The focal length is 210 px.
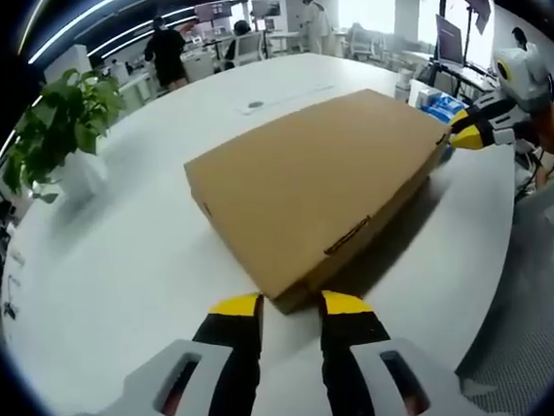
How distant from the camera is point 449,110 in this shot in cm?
30.8

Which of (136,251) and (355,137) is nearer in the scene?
(355,137)

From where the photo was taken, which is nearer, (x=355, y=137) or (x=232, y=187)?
(x=232, y=187)

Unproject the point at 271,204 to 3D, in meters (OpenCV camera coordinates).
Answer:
(-0.004, -0.003, 0.137)

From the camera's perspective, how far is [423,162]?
153 mm

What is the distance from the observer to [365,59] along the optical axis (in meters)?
3.119

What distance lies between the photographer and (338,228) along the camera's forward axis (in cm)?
11.9

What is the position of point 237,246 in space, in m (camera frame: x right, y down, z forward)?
(-0.024, 0.023, 0.120)

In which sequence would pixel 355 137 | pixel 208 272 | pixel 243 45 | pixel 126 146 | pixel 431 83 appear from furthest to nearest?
pixel 243 45 → pixel 431 83 → pixel 126 146 → pixel 208 272 → pixel 355 137

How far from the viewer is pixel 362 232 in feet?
0.412

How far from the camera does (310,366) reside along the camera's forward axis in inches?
5.49

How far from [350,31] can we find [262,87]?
12.441 ft

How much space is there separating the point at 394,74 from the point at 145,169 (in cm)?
95.2

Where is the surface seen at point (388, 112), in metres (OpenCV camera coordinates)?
(0.138, -0.119, 0.209)

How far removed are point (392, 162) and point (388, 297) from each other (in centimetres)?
12.9

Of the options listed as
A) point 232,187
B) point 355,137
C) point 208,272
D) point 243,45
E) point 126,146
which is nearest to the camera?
point 232,187

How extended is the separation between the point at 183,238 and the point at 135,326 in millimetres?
135

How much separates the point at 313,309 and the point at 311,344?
35 mm

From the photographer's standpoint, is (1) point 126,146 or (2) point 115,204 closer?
(2) point 115,204

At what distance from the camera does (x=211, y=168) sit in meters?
0.168

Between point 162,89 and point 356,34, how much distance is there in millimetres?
3462

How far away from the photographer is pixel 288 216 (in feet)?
0.421

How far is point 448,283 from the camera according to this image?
15.7cm
